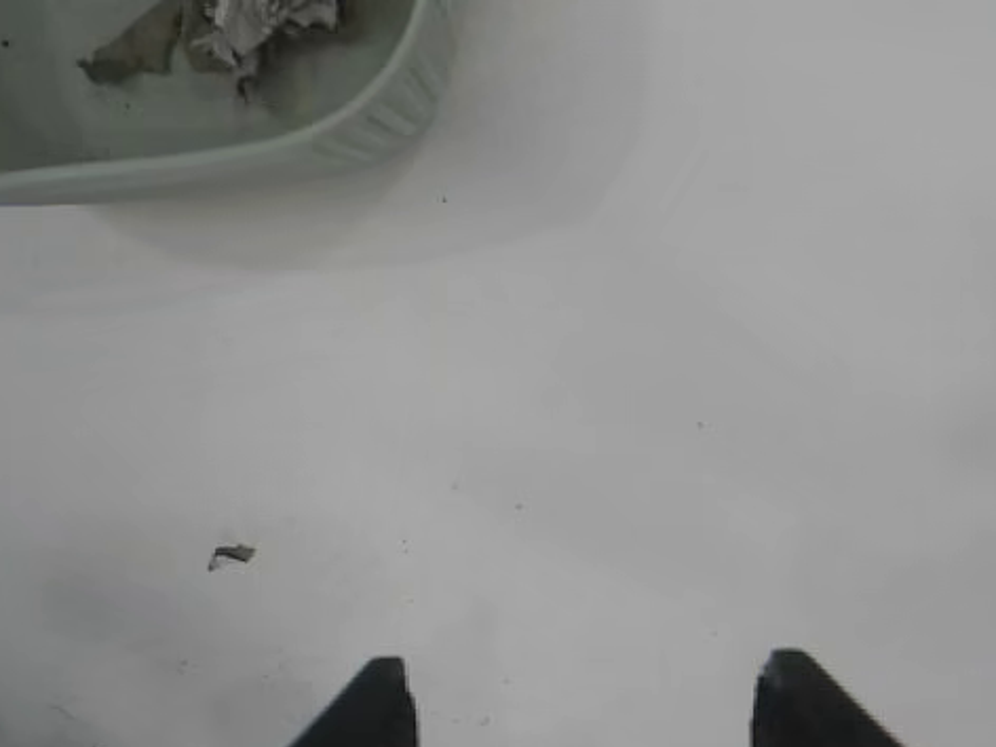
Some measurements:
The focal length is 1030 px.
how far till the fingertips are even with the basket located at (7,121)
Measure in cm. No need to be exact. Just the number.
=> 20
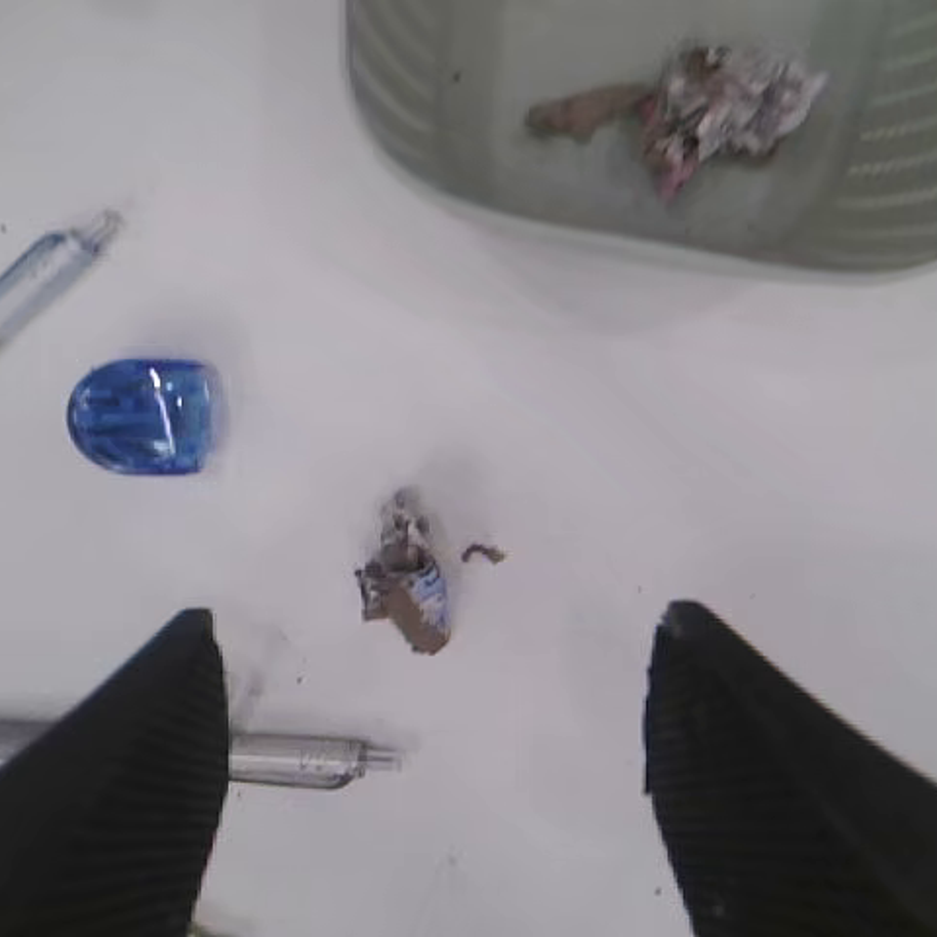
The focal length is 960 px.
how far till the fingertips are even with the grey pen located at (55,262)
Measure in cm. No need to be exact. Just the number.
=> 20
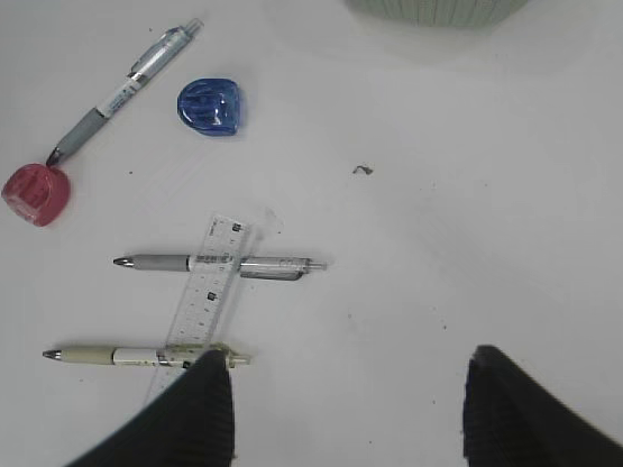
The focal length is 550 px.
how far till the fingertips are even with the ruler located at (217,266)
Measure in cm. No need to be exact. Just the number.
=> 24
